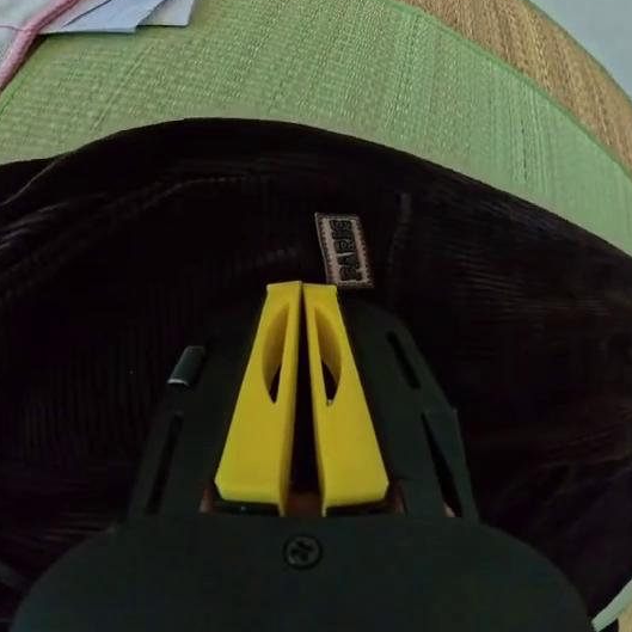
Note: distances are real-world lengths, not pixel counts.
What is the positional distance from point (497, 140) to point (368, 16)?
18.6 cm

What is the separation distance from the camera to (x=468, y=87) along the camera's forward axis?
0.283 meters

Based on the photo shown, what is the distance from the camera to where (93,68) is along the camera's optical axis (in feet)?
0.601

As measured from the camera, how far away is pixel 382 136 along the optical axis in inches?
9.65

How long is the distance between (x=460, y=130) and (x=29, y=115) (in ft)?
1.221

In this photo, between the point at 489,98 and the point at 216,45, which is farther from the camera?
the point at 489,98

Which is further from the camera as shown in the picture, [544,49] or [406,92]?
[544,49]

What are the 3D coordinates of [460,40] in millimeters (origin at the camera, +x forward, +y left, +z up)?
(292, -176, 321)

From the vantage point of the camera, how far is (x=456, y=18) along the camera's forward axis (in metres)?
0.299

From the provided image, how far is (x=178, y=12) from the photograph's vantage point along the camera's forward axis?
201mm

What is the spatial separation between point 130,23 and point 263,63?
0.125 m

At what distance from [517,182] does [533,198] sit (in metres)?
0.025

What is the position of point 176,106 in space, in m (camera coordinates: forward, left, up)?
(0.200, 0.100, 0.150)

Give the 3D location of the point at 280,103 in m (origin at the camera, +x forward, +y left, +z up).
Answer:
(0.223, 0.026, 0.161)

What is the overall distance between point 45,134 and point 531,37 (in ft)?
2.099

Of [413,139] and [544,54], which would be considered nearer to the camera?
[413,139]

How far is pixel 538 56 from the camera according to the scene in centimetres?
34.2

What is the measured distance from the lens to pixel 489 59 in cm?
30.2

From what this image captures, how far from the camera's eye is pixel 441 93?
0.886ft

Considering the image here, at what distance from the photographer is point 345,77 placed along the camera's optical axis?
242 millimetres

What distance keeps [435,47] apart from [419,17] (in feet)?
0.170
